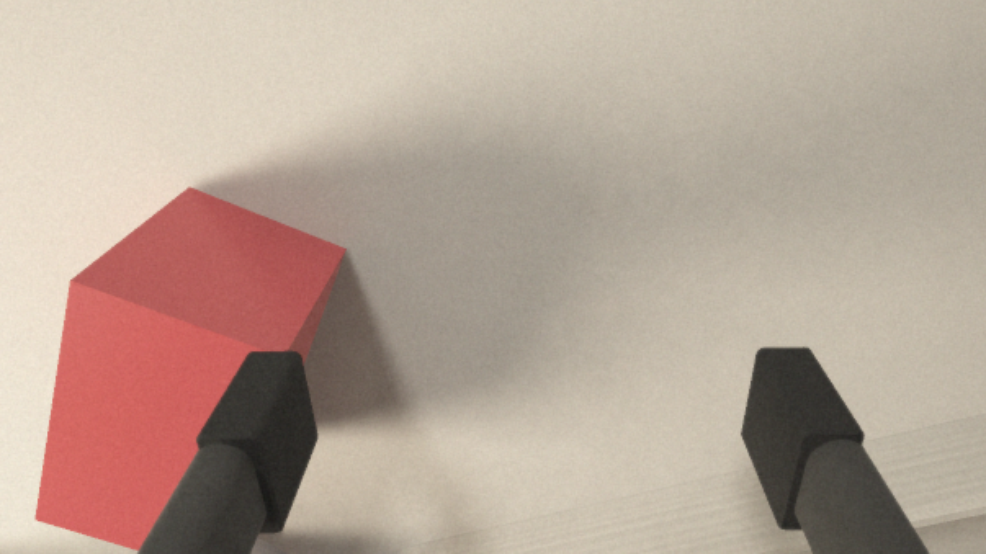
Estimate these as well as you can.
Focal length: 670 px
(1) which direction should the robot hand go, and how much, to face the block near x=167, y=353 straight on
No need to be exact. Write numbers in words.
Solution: Left by seventy millimetres; up by six millimetres.
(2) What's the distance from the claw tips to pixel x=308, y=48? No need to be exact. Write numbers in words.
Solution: Ninety millimetres.
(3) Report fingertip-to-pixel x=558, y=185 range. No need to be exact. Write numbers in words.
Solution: Fifty-five millimetres.
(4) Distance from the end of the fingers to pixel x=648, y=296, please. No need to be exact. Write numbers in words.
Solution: Fifty-nine millimetres.
